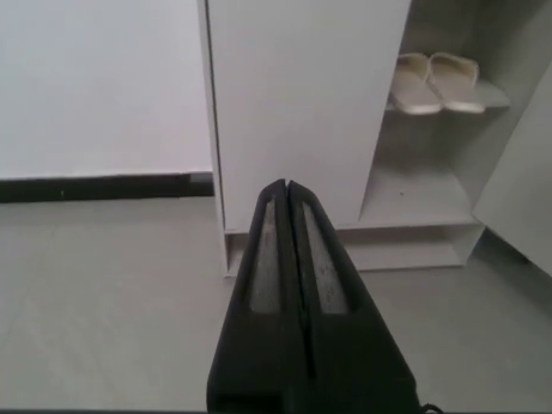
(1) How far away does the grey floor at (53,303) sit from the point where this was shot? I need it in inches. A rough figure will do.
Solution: I'd say 29 inches.
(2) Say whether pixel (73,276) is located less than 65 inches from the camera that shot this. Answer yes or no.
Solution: yes
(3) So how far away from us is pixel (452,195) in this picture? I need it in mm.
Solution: The camera is 800 millimeters from pixel (452,195).
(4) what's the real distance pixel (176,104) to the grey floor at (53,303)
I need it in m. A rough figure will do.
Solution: Looks like 0.47 meters.
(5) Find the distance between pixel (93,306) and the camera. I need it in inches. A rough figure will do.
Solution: The camera is 29 inches from pixel (93,306).
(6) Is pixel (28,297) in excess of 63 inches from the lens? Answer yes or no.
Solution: no
